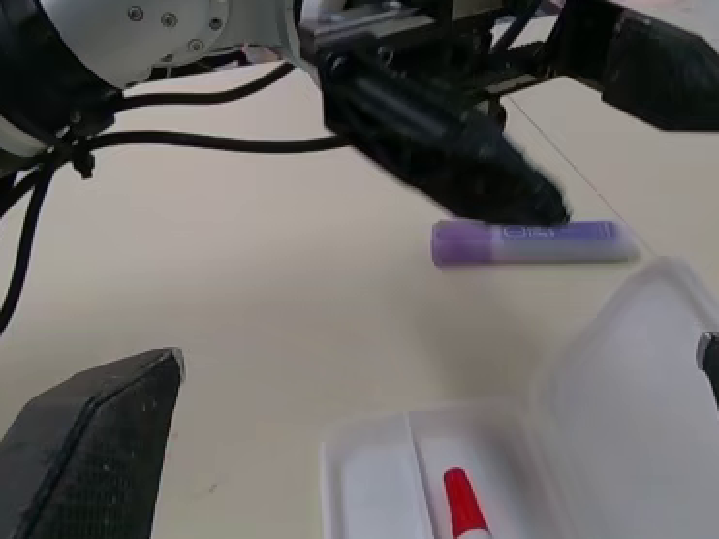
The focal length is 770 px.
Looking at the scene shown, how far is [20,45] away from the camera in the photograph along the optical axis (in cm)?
27.0

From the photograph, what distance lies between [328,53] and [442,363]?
0.197m

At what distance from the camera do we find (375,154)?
21.5 cm

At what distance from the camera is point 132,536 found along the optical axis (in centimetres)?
8.2

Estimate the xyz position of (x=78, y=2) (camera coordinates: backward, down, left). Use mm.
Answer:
(-262, -91, 95)

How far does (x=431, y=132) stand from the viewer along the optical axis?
192mm

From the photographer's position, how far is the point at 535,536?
284 mm

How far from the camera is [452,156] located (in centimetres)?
18.7

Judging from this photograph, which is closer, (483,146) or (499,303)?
(483,146)

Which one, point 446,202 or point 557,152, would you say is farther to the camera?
point 557,152

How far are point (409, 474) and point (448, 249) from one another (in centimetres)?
16.0

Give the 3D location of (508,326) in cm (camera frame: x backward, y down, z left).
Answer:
(-39.4, 3.0, -7.7)

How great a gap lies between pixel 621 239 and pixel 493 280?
77 millimetres

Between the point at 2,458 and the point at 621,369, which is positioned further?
the point at 621,369

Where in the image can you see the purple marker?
(528, 243)

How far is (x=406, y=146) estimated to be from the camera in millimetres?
199

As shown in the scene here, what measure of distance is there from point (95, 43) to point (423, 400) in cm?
20.6

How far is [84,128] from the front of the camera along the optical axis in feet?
0.972
